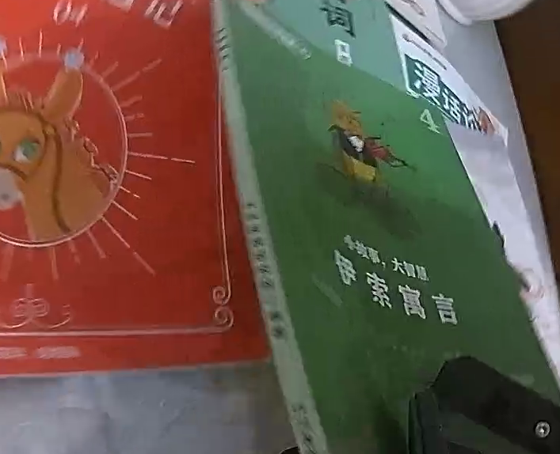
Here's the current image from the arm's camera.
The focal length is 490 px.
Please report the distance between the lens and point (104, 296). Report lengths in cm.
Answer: 15.1
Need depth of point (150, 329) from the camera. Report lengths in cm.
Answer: 15.5
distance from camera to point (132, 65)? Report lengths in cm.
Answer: 17.8
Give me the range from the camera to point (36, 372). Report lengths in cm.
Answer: 13.1
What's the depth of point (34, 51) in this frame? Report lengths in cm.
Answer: 15.5
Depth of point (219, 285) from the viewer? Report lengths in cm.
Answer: 17.3
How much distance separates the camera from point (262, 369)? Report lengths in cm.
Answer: 18.2
